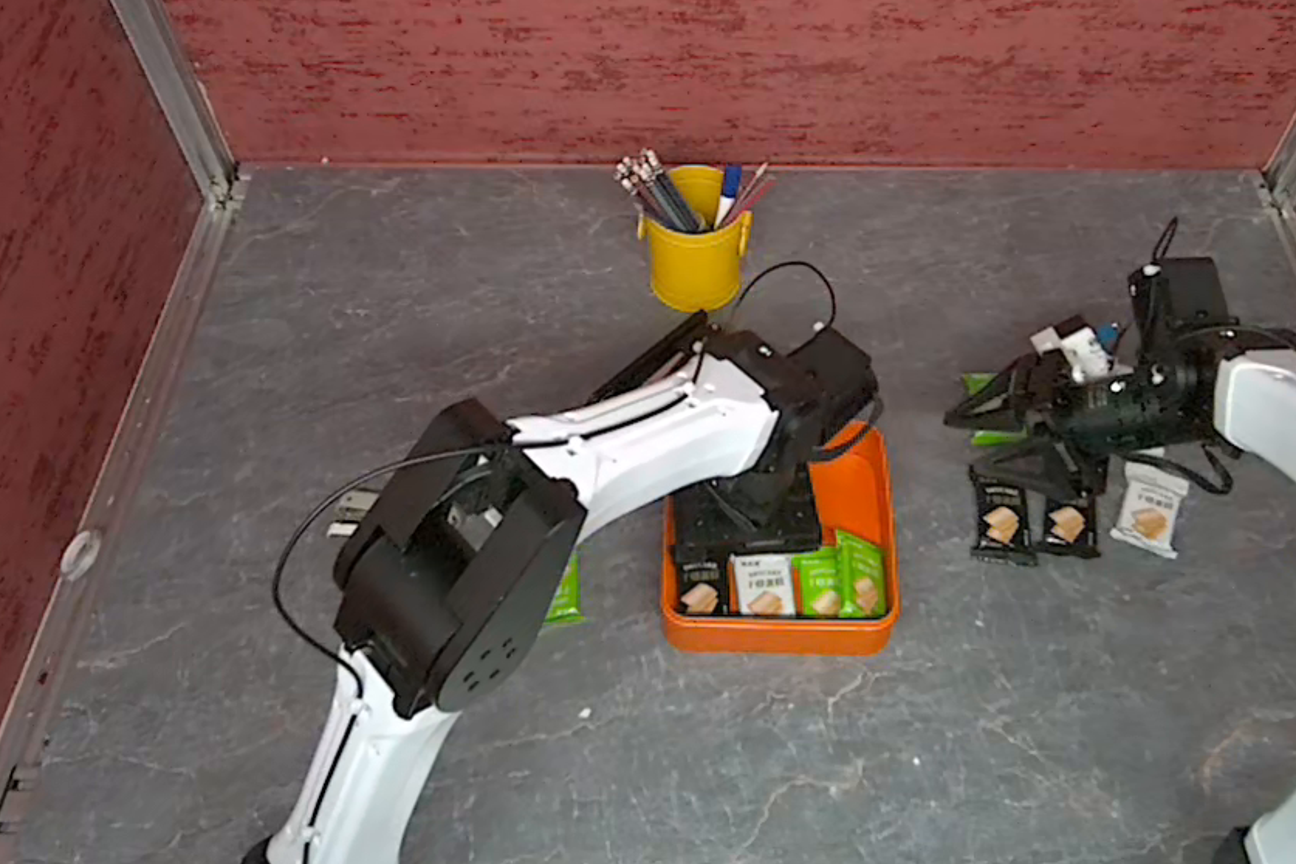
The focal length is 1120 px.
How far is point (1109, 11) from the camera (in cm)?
111.0
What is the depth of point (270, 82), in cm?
118.2
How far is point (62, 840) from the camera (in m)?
0.807
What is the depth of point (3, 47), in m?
0.898
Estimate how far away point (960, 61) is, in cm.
115.8
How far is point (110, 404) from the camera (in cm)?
107.0
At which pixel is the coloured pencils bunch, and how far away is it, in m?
(640, 175), 0.991 m
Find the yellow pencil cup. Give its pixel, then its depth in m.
(694, 267), 1.074 m
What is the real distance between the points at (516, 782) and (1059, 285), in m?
0.698
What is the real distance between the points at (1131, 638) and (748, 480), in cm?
38.4
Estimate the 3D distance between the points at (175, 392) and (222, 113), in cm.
32.1
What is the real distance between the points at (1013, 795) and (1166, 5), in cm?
74.0
